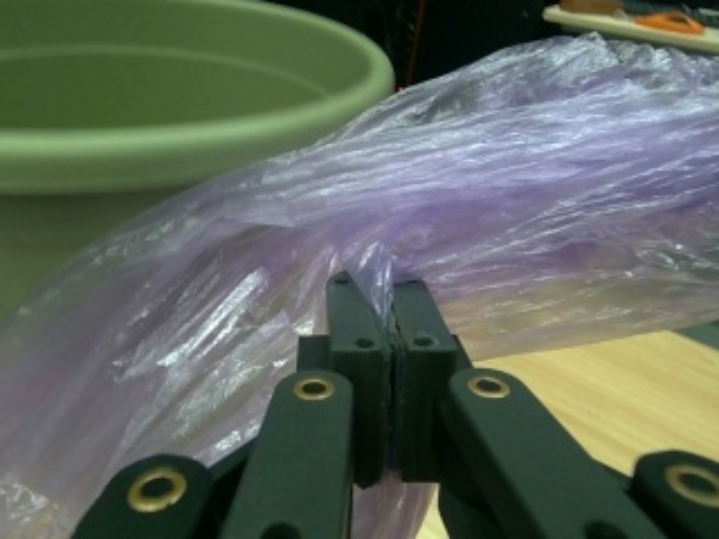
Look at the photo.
The distance of the surface at (621, 30) from the surface at (403, 216) is about 54 in.
The distance from the camera to the surface at (621, 30) is 47 in.
The estimated depth of the surface at (708, 48) from the camera is 45 in.
The distance between the camera and the surface at (403, 216) comes out to 5 in.
Between the surface at (684, 362) and the surface at (623, 430), the lens is nearest to the surface at (623, 430).
Between the surface at (708, 48) and the surface at (261, 97), the distance is 50 in.
The surface at (625, 434) appears at a camera distance of 12 in.
